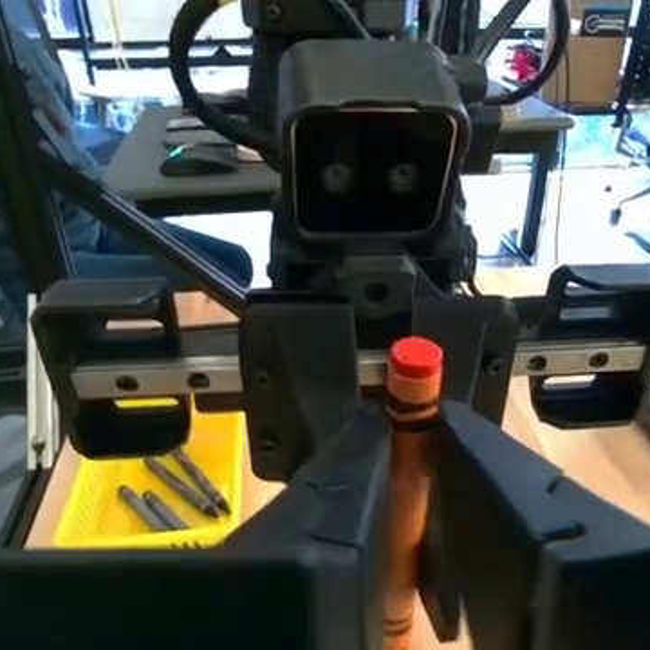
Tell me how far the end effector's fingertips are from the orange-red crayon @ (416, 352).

0.7 inches.

